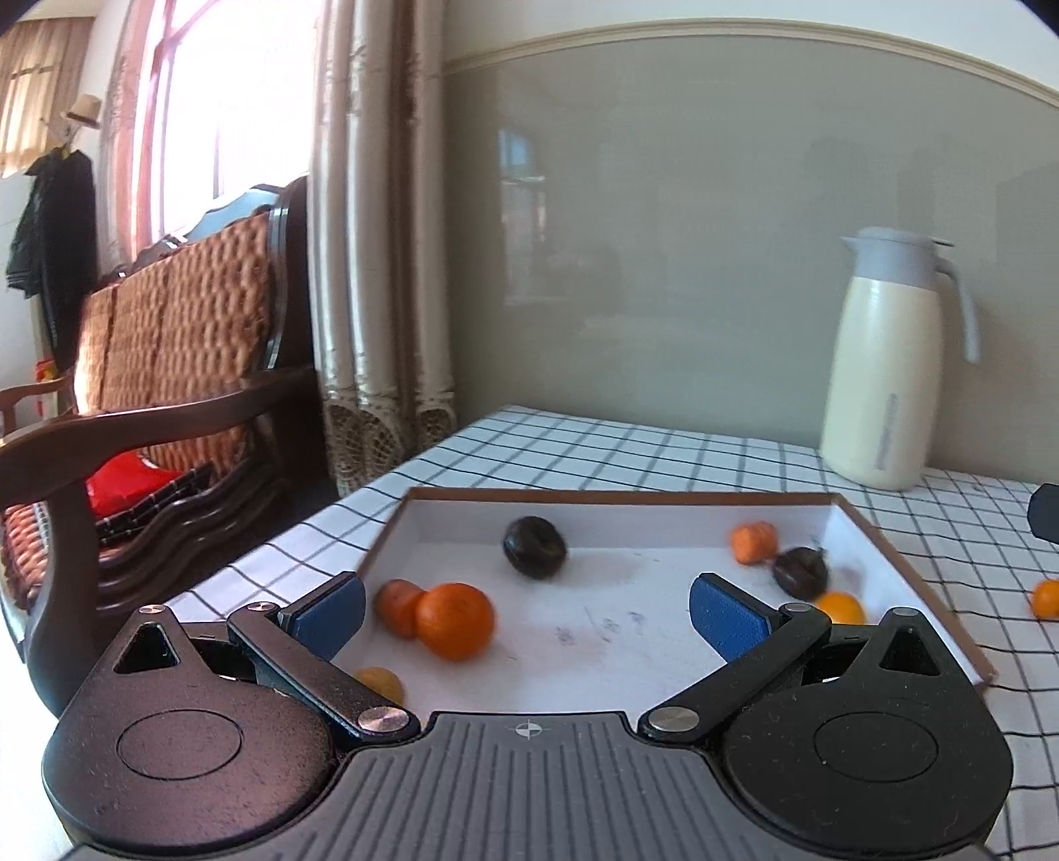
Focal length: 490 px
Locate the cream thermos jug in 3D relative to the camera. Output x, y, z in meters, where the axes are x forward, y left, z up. (0.404, -0.354, 0.042)
